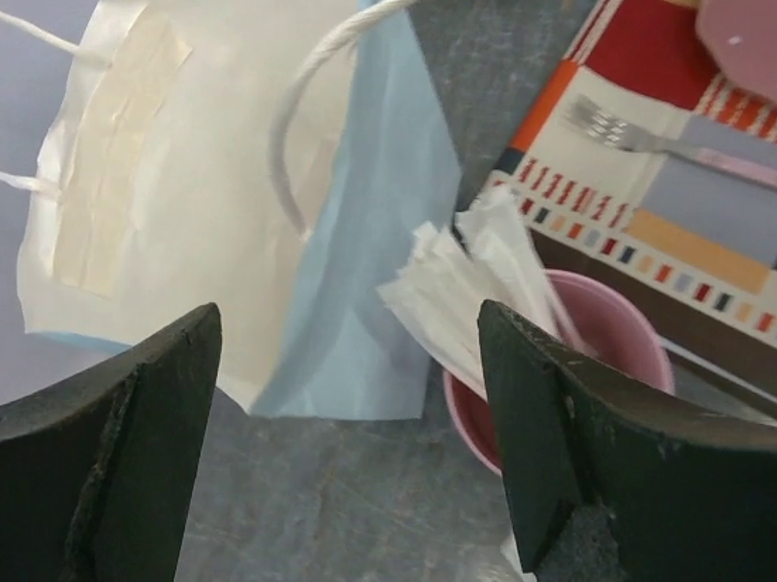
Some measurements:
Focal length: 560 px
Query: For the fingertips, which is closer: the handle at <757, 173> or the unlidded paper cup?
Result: the unlidded paper cup
